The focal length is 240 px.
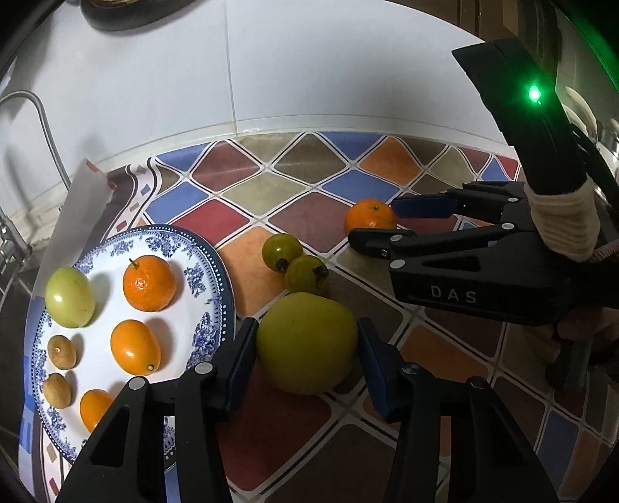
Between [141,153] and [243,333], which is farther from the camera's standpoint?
[141,153]

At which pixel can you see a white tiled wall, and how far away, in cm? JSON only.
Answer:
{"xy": [310, 77], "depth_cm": 23.0}

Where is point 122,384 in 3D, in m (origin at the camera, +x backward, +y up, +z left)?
(-0.105, -0.079, 0.120)

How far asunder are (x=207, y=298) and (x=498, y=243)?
164 millimetres

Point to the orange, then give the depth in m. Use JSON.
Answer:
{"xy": [369, 219], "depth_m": 0.168}

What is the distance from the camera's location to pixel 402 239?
120mm

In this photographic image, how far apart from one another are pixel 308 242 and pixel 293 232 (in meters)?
0.018

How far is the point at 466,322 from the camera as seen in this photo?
0.141 meters

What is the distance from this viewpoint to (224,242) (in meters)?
0.194

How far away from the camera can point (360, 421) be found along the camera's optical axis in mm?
104

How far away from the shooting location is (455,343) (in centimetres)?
13.2

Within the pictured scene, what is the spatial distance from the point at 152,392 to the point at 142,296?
8.7 centimetres

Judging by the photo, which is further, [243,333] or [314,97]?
[314,97]

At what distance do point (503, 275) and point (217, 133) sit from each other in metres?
0.326

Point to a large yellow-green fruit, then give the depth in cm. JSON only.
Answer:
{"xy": [307, 343], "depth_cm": 9.2}

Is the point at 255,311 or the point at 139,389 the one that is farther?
the point at 255,311

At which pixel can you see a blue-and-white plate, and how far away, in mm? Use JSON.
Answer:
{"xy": [211, 278], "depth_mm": 153}

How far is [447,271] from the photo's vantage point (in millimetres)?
83

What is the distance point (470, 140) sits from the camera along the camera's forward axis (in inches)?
11.78

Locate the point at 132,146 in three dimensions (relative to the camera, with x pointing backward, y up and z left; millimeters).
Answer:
(-244, 169, 251)

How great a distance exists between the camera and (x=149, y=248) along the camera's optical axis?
0.179 m
